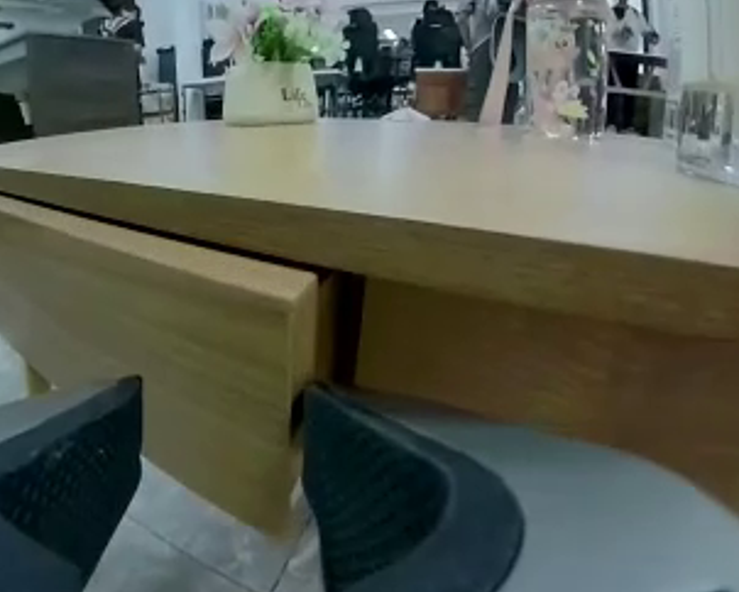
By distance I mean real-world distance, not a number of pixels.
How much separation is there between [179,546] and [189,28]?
458.4 cm

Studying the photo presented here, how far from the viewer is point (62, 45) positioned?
2.150ft

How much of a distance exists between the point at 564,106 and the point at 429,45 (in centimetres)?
380.3

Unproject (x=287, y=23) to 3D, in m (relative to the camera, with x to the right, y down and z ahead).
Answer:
(-0.069, -0.292, 0.326)

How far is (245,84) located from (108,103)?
0.98 meters

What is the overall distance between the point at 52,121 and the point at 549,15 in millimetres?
1198

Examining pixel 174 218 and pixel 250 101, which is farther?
pixel 250 101

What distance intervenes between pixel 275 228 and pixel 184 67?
4.48 m

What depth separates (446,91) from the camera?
2.86 meters

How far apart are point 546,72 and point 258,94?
1.023ft

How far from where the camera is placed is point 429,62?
343.5 centimetres

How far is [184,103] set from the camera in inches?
131.78

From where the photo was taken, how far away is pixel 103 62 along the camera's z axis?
2.726 feet

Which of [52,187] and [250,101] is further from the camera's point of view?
[250,101]

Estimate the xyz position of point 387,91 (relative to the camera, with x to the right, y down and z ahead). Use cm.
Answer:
(32.7, -223.8, 387.0)

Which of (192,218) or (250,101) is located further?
(250,101)

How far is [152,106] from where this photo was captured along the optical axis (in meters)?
3.02

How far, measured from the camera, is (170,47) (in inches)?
131.45

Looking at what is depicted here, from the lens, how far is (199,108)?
347.0 cm

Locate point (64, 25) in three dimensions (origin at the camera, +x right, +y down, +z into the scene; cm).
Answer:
(-467.9, -434.1, 349.5)

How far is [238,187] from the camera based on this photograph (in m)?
0.10
